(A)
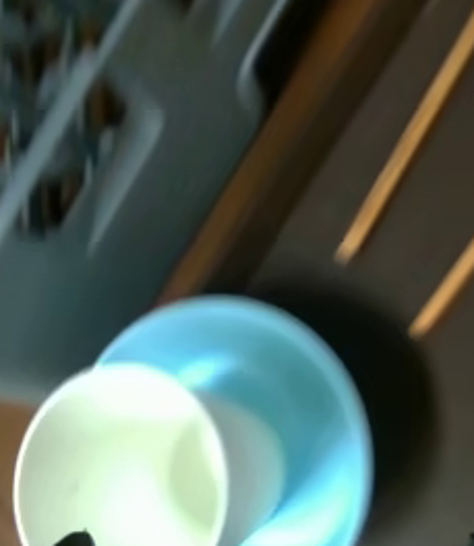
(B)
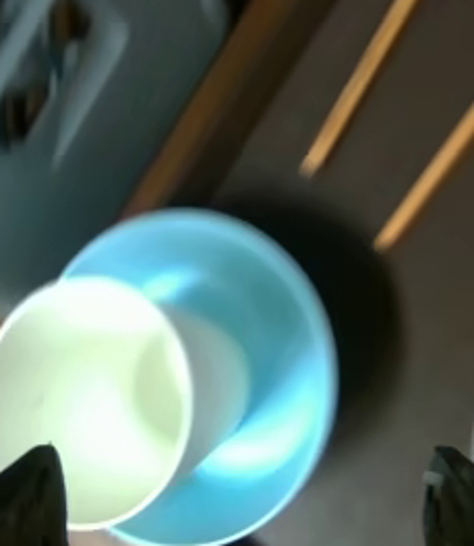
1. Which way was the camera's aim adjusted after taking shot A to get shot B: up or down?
down
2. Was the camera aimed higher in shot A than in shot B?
yes
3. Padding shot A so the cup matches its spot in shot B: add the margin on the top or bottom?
bottom
